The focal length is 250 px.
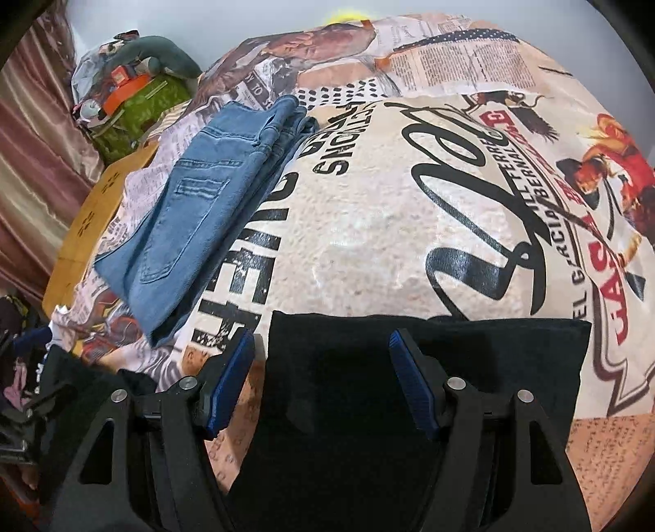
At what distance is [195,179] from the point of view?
0.873ft

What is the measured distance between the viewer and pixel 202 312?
135mm

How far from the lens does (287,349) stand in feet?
0.38

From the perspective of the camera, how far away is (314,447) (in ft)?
0.32

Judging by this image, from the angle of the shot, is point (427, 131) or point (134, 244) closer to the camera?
point (427, 131)

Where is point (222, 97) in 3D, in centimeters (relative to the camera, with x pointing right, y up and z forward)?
(-17.1, 30.4, 33.9)

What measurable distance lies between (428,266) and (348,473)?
0.10 metres

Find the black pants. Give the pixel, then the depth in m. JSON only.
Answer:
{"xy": [341, 388], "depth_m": 0.105}

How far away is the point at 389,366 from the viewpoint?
4.06 inches

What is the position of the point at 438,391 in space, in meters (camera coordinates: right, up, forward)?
(0.037, -0.038, 0.067)

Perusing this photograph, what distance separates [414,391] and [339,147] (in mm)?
157

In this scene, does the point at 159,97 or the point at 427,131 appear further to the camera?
the point at 159,97

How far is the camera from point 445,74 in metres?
0.22

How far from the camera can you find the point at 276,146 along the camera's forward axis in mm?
228

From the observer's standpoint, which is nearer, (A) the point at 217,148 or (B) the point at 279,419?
(B) the point at 279,419

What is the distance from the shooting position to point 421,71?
23.2cm

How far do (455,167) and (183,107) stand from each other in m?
0.90

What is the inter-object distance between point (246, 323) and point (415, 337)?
0.08 meters
